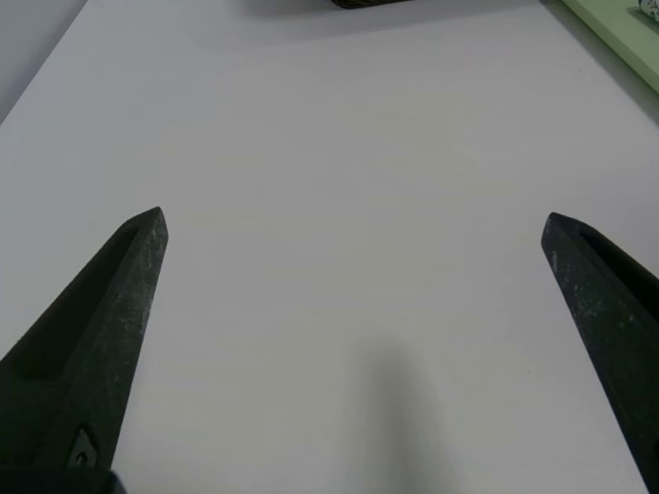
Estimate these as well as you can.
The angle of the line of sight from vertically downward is 44 deg.
